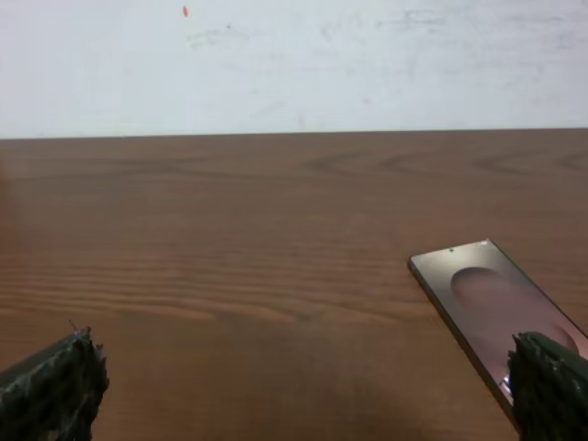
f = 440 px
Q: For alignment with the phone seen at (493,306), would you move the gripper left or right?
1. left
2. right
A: 2
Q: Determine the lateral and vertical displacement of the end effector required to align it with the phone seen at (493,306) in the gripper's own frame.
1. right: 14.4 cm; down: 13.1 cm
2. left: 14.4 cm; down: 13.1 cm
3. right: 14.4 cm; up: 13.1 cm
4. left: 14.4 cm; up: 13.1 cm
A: 1
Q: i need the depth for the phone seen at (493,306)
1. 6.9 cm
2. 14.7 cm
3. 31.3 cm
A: 3
